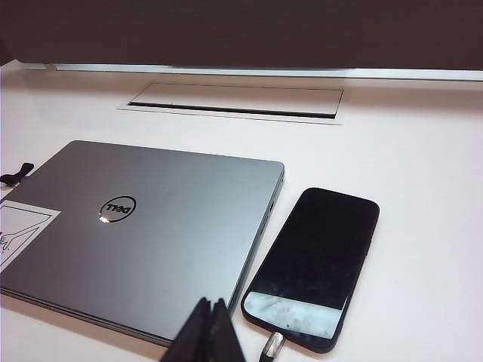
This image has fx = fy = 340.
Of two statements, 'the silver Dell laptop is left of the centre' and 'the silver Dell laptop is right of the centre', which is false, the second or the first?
The second.
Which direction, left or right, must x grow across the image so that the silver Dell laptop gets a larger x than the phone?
Left.
